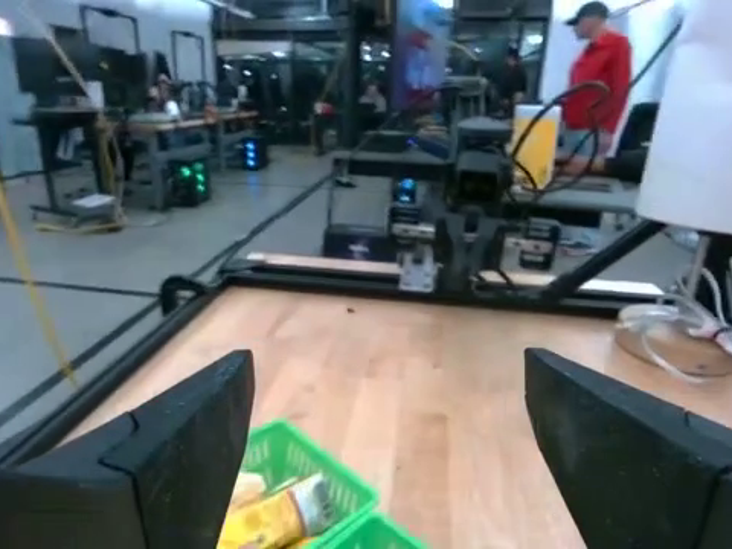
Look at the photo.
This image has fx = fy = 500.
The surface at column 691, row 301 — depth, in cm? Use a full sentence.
The camera sees the surface at column 691, row 301 at a depth of 63.2 centimetres.
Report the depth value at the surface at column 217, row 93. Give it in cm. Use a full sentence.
The surface at column 217, row 93 lies at roughly 541.7 centimetres from the camera.
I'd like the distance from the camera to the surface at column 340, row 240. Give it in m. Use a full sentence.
In camera coordinates, the surface at column 340, row 240 has a depth of 3.438 metres.
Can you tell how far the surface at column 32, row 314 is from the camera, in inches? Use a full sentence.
The distance from the camera to the surface at column 32, row 314 is 99.8 inches.
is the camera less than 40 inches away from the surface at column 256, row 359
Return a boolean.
true
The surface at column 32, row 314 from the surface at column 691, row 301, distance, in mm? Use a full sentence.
The surface at column 691, row 301 lies at a distance from the surface at column 32, row 314 of about 2909 millimetres.
